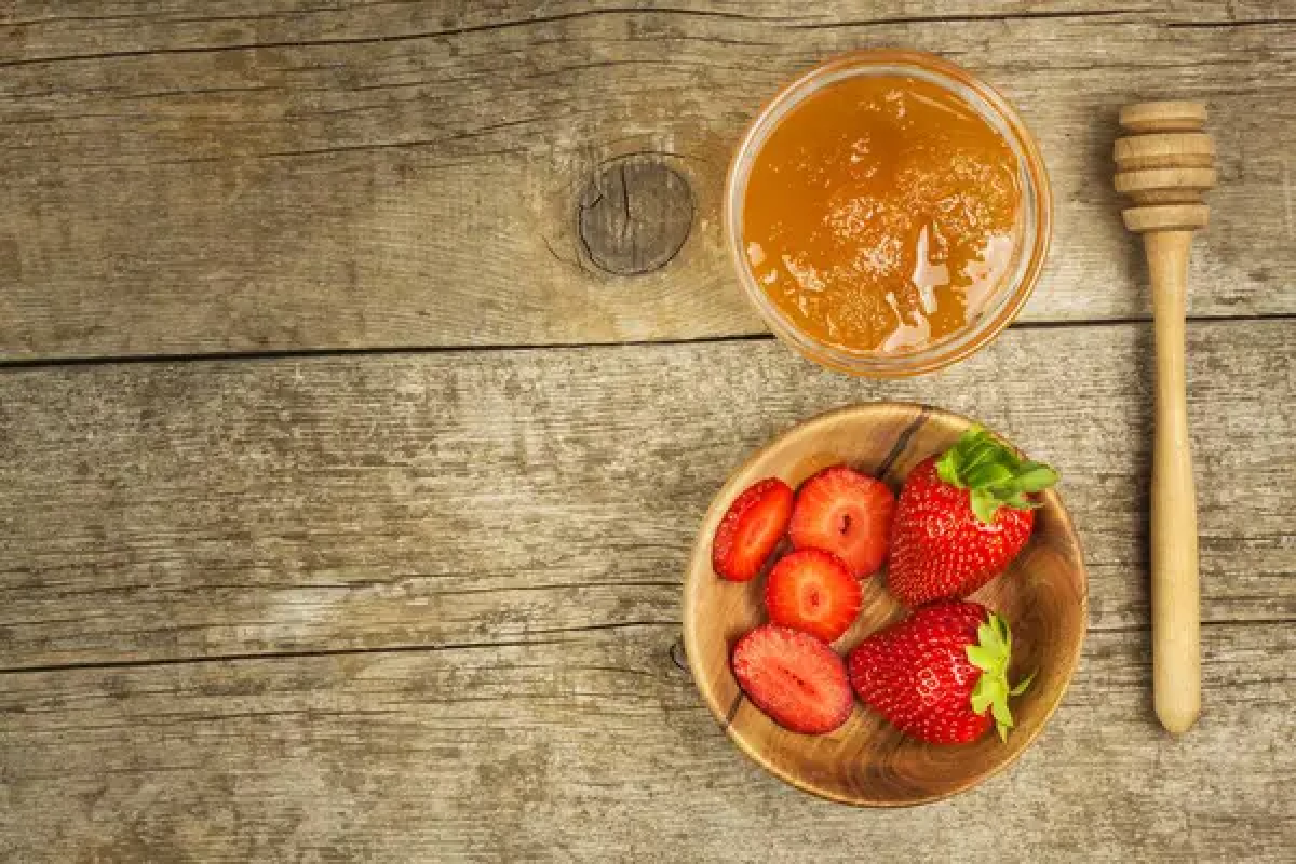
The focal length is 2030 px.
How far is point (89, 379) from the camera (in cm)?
54.7
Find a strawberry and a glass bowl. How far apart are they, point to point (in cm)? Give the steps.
Strawberry: at (940, 672), depth ≈ 49.9 cm
Glass bowl: at (1022, 253), depth ≈ 50.9 cm
Difference across the image ≈ 10.6 cm
Depth difference = 50.9 − 49.9 = 1.0 cm
Straight-line distance = √(difference across the image² + depth difference²) = √(10.6² + 1.0²) = 10.6 cm
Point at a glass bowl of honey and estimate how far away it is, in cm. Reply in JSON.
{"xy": [888, 214], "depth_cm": 49.7}
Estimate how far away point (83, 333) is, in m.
0.546
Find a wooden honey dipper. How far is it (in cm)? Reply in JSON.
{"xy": [1167, 245], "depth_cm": 52.5}
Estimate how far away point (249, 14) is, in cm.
54.2
